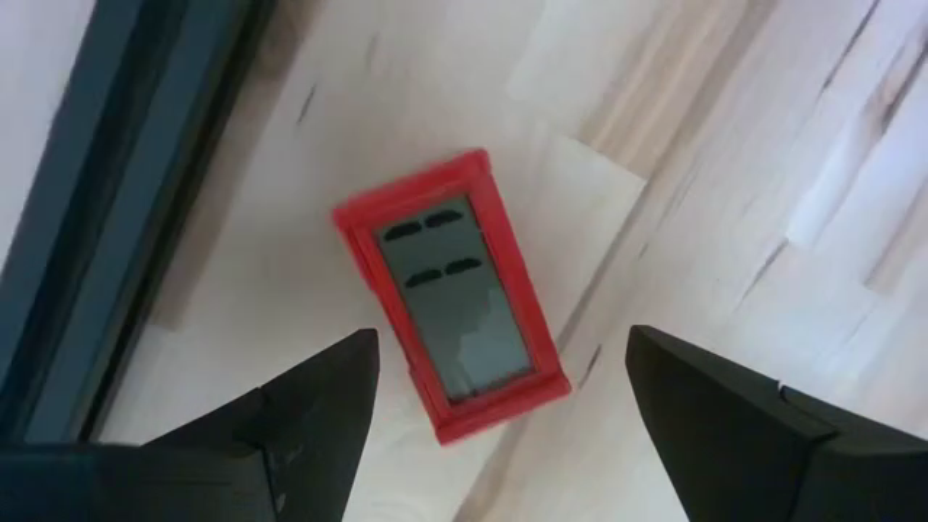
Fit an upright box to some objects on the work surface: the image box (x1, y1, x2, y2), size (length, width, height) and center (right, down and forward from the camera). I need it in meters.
red rectangular device: [334, 149, 570, 444]; [0.058, 0.033, 0.016]; [-0.002, 0.008, 0.109] m

